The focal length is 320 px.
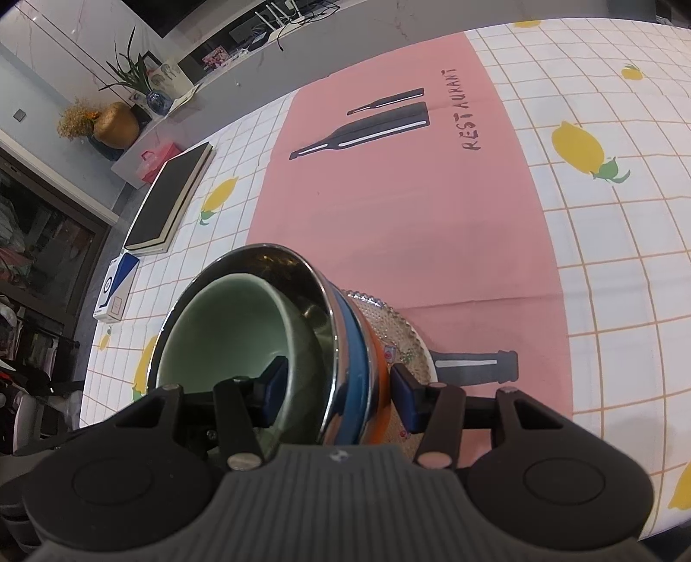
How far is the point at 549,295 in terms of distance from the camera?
0.594ft

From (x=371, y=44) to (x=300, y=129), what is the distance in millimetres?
1135

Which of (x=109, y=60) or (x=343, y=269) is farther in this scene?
(x=109, y=60)

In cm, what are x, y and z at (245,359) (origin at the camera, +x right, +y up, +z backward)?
(-4.7, -3.4, -15.6)

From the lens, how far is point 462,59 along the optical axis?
0.32 metres

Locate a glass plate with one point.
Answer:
(397, 332)

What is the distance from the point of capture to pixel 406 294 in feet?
0.76

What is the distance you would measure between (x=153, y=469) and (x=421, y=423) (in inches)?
2.88

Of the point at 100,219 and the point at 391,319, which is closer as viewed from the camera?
the point at 391,319

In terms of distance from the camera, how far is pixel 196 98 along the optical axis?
139.8cm

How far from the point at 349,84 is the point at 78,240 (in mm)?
2777

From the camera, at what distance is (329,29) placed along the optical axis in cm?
106.1

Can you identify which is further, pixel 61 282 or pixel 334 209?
pixel 61 282

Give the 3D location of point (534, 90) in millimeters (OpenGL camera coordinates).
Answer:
(206, 214, -249)

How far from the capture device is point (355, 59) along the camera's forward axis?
119.8 cm

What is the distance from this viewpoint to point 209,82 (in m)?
1.32

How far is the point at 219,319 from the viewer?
147mm

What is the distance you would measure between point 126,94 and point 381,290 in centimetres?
232.3
